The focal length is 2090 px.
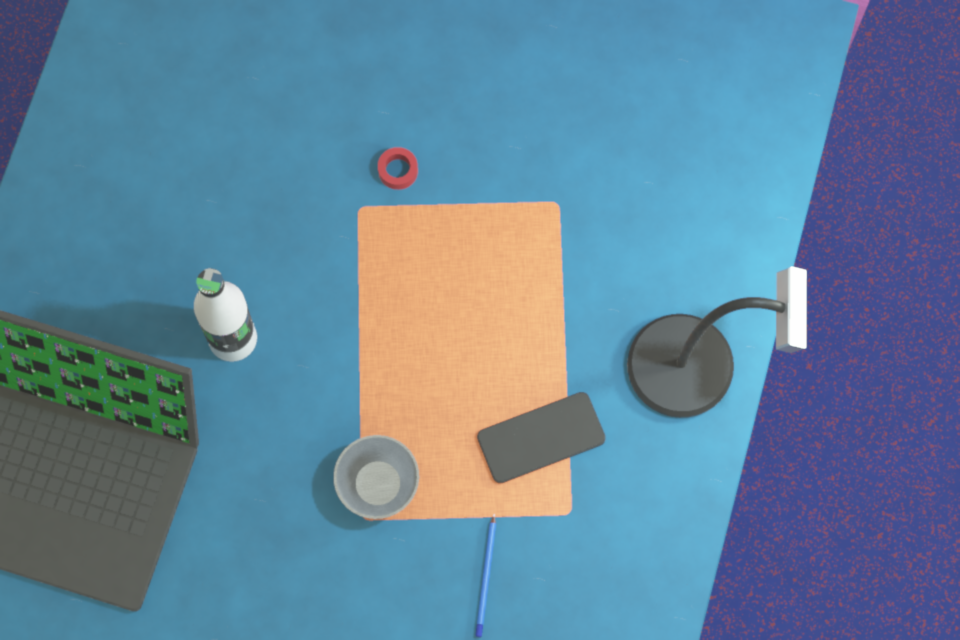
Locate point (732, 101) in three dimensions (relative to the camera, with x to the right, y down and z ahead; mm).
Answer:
(323, -279, 2671)

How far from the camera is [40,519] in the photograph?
250.2cm

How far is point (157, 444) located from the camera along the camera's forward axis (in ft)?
8.30

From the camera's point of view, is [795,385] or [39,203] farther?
[795,385]

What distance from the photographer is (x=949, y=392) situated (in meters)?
3.33

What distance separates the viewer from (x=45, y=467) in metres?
2.52

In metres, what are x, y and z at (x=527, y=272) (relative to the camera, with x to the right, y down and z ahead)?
(0.059, -0.059, 2.605)

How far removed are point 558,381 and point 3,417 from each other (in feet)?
2.22

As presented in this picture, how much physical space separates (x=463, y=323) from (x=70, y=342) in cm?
49.1

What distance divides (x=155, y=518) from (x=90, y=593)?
11.6cm

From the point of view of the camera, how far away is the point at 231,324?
7.997 ft

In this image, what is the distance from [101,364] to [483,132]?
584 mm

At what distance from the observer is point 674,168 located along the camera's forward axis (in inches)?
104.13

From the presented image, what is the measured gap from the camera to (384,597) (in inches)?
97.98

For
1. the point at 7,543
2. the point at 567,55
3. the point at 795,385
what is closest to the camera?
the point at 7,543

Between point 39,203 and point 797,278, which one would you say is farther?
point 39,203

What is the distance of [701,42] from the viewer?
8.840 ft

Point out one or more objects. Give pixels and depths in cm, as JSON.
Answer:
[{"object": "phone", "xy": [541, 437], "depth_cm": 253.6}]
